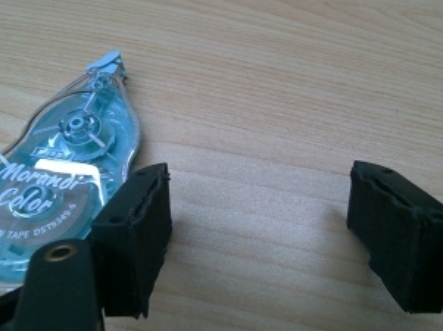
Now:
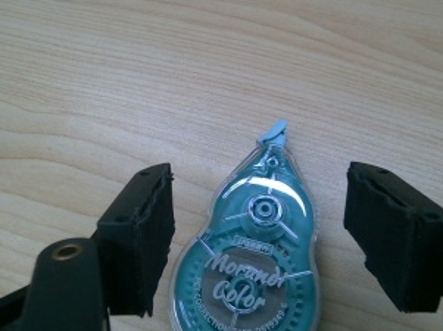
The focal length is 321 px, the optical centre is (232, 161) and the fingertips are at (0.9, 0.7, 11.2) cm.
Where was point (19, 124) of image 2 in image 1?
out of view
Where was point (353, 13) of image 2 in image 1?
out of view
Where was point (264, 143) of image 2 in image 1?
[90, 70]
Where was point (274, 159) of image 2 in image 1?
[99, 83]
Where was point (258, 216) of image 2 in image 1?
[67, 129]
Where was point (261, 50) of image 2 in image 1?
[119, 6]
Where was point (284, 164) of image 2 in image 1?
[110, 87]
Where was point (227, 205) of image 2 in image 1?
[38, 123]
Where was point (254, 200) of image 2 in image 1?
[66, 116]
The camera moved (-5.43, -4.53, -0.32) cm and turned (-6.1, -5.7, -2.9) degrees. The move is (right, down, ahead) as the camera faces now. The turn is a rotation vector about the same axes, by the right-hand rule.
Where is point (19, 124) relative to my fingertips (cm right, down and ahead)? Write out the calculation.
Same point in image 1: out of view, so can't triangulate
Estimated depth ≈ 16.0 cm
Right of the camera = (x − centre x) × depth / focal length = (19 − 232) × 16.0 / 321 = -10.6 cm
Down from the camera = (y − centre y) × depth / focal length = (124 − 161) × 16.0 / 321 = -1.8 cm
Offset = (right, down, depth) − fingertips = (-10.6, -1.8, 16.0) − (0.9, 0.7, 11.2) = (-11.5, -2.5, 4.8) cm
If I closed now, would that point be between the fingertips? no
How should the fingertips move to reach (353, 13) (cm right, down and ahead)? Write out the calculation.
Same point in image 1: out of view, so can't triangulate
Estimated depth ≈ 17.7 cm
Right of the camera = (x − centre x) × depth / focal length = (353 − 232) × 17.7 / 321 = 6.7 cm
Down from the camera = (y − centre y) × depth / focal length = (13 − 161) × 17.7 / 321 = -8.2 cm
Offset = (right, down, depth) − fingertips = (6.7, -8.2, 17.7) − (0.9, 0.7, 11.2) = (5.8, -8.9, 6.5) cm
If I closed now, would that point be between the fingertips? no
